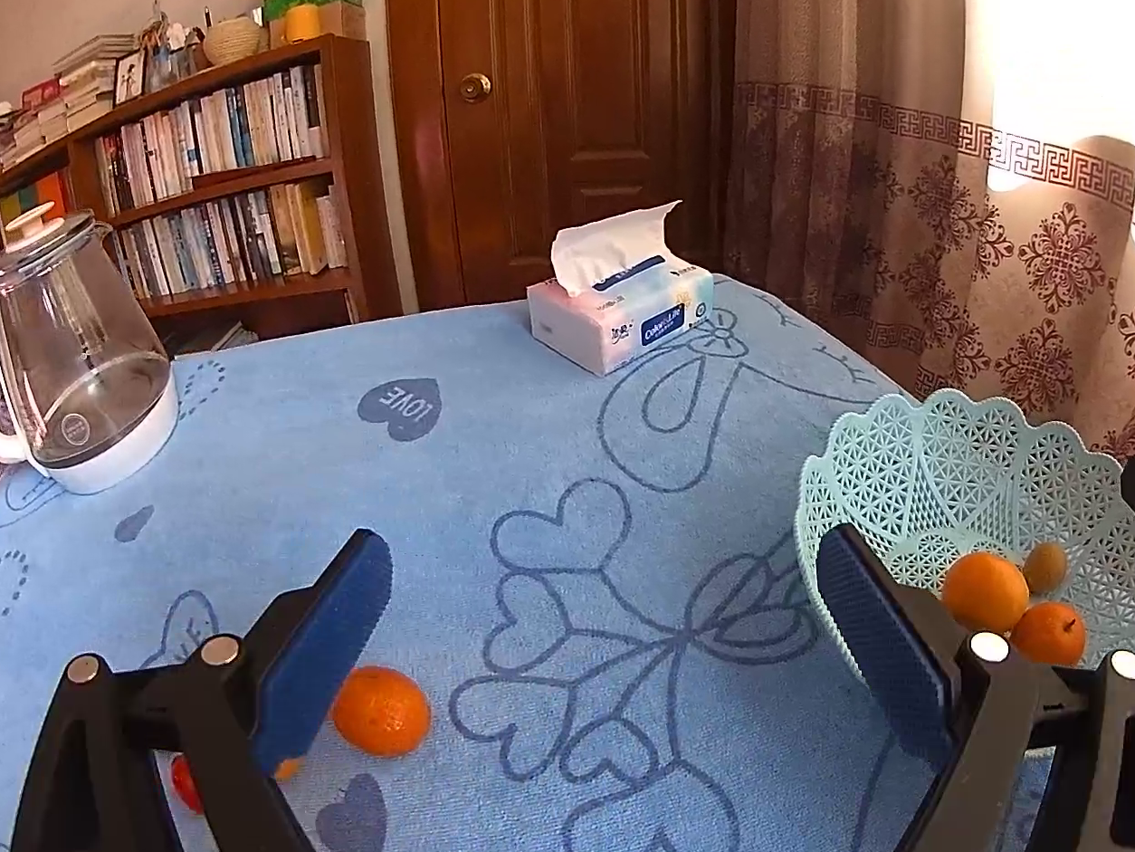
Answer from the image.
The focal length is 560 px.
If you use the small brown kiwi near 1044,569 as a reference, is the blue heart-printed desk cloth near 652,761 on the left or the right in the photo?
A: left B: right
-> A: left
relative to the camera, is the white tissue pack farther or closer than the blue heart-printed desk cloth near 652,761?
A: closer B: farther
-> B: farther
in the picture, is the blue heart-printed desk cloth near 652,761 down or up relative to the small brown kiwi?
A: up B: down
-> B: down
